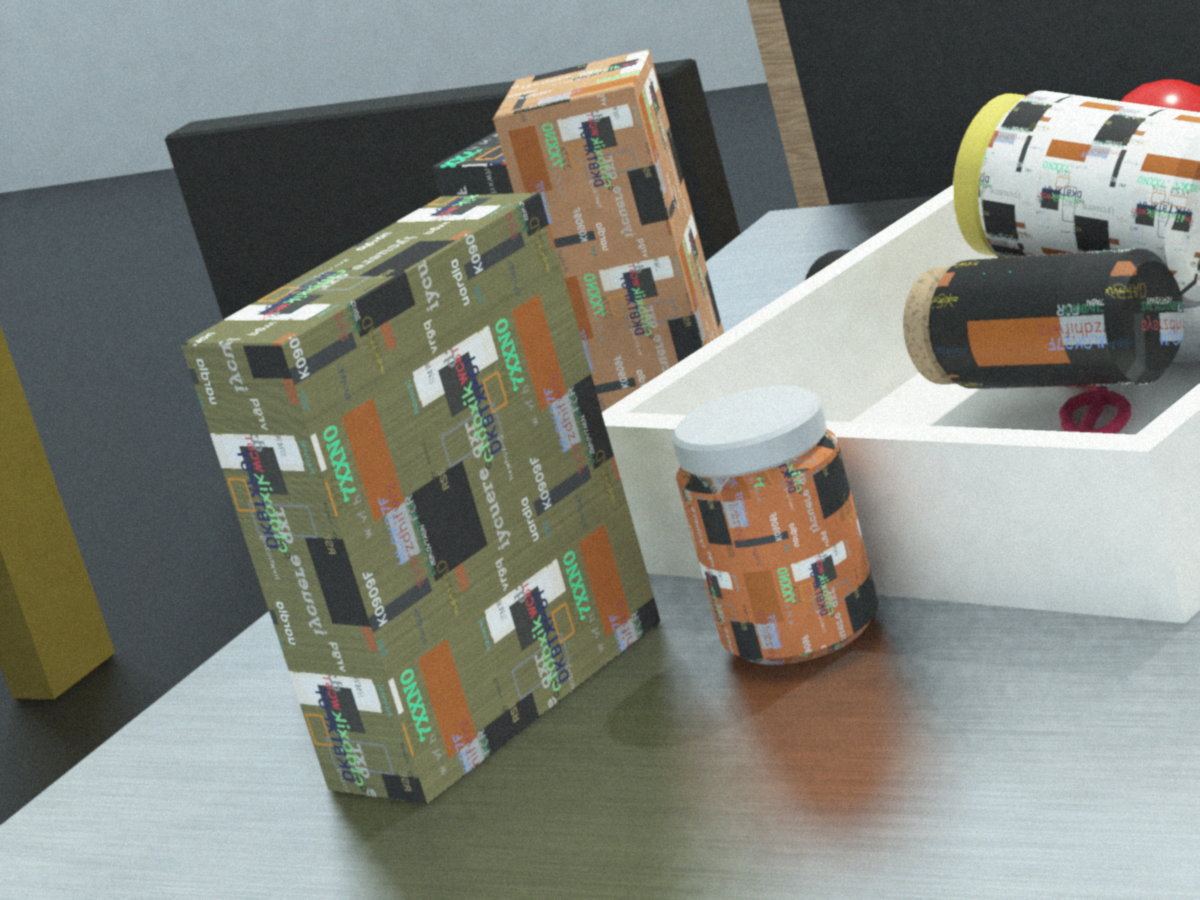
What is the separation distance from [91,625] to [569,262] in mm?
1881

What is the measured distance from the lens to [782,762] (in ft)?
3.795

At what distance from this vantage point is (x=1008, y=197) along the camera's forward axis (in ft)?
4.584

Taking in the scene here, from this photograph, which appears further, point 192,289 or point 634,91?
point 192,289

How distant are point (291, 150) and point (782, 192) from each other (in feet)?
2.906

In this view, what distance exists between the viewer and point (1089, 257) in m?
1.344

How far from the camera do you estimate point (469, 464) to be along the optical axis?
1219mm

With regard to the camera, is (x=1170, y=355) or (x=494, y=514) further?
(x=1170, y=355)

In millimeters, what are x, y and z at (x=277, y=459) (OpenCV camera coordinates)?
(-127, 4, 1169)

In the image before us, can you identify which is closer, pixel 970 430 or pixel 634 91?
pixel 970 430

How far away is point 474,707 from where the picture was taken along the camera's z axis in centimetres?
122.4

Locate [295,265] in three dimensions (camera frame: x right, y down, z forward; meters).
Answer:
(-0.383, -0.232, 3.740)

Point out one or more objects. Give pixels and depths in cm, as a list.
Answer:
- jar (1081,180): 137.1 cm

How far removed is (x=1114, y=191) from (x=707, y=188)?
2.048m

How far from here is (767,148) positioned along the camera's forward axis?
4521 mm

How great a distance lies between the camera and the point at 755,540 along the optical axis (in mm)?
1214

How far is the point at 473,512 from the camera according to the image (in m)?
1.221

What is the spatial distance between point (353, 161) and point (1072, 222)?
2.317m
